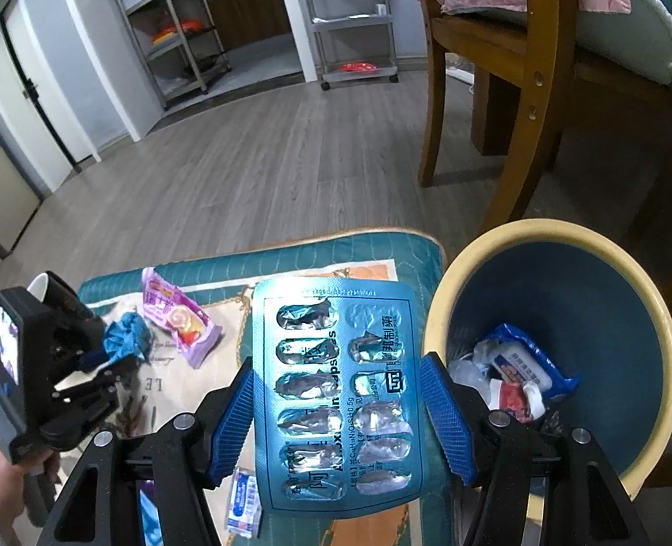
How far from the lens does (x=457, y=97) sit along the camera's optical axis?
0.964 metres

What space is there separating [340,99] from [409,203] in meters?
0.695

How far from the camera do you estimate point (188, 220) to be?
79.0 centimetres

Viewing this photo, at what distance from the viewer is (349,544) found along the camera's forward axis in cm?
14.7

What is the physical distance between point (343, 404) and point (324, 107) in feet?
3.872

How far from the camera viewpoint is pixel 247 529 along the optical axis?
0.158 m

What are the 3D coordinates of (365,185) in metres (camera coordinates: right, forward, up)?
(0.072, 0.722, 0.218)

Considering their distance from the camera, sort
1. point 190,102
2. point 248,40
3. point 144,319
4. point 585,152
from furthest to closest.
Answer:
1. point 248,40
2. point 190,102
3. point 585,152
4. point 144,319

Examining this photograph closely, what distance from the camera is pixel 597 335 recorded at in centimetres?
24.6

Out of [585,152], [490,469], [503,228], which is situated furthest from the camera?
[585,152]

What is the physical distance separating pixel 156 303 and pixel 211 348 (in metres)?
0.086

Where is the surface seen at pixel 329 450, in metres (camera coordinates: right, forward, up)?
(-0.003, 0.095, -0.064)

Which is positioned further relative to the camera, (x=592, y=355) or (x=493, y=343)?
(x=493, y=343)

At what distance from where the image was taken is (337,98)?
42.74 inches

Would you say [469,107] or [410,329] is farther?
[469,107]

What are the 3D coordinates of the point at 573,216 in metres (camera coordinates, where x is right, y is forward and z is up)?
(0.573, 0.554, 0.144)

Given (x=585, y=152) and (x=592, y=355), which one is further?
(x=585, y=152)

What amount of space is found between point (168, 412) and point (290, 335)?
21.9cm

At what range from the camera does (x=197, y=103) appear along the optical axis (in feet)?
5.112

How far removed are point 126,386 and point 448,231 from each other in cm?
61.1

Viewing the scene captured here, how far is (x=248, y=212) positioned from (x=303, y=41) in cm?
102.3

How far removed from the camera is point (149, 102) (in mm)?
1504

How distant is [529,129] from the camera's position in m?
0.239
